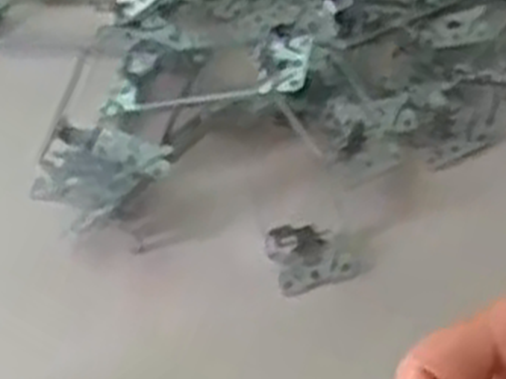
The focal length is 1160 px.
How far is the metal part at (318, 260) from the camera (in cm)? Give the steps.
Edge pixels: (270, 260), (359, 260)
True size ≈ 3.8 cm
Apparent size = 359 - 270 = 89 px
Distance = focal length × true size / apparent size = 1160 × 3.8 / 89 = 49.5 cm
